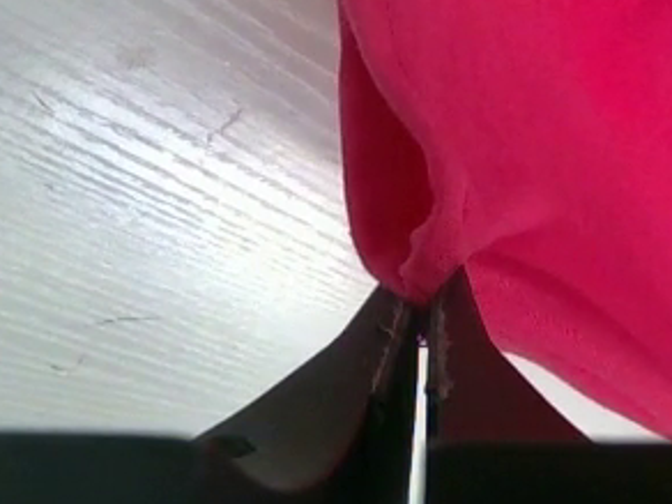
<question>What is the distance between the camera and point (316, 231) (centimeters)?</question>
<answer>25 centimeters</answer>
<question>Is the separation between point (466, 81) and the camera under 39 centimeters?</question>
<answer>yes</answer>
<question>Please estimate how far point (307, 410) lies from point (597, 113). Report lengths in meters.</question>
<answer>0.20 meters</answer>
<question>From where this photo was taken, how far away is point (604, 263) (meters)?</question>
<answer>0.29 meters</answer>
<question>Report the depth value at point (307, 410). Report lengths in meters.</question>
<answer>0.09 meters</answer>
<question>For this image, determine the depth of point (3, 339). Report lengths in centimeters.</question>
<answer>23 centimeters</answer>
